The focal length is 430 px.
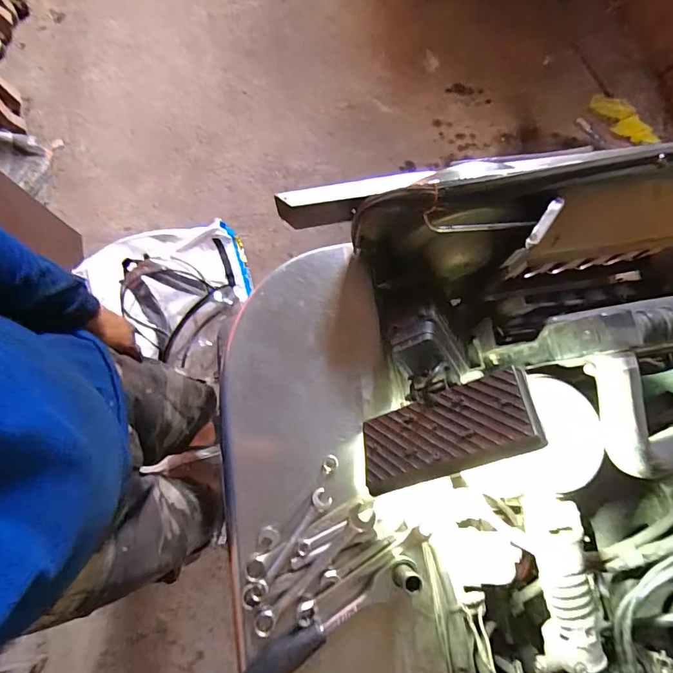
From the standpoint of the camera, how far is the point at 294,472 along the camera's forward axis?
583 millimetres

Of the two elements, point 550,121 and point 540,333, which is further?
point 550,121

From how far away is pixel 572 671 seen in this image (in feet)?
1.575

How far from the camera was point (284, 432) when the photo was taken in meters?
0.600

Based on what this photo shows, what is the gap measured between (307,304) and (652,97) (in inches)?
76.82

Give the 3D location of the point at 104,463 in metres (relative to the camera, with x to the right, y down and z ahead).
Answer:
(-0.207, 0.113, 0.381)

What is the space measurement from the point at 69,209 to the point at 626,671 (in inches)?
76.43

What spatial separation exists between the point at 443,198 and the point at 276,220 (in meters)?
1.074

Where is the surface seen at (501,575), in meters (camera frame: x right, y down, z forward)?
(0.249, 0.361, 0.645)

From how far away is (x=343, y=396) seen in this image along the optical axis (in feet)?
2.034

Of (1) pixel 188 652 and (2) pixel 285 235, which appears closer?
(1) pixel 188 652

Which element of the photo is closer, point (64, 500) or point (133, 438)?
point (64, 500)

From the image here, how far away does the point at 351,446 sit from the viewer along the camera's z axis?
1.984ft

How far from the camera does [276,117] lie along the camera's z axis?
5.622ft

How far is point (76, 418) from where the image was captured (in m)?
0.357

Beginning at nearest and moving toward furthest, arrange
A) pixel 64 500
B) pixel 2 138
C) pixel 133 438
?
1. pixel 64 500
2. pixel 133 438
3. pixel 2 138

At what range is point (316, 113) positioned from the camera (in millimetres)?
1727

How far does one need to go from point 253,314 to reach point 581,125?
5.754 feet

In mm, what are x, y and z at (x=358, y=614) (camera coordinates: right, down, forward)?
(28, 345, 530)

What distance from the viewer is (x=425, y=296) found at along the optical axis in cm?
68.1

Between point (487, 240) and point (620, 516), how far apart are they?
0.485 m

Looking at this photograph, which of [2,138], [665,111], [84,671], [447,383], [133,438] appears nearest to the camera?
[447,383]

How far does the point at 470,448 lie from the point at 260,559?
0.300m
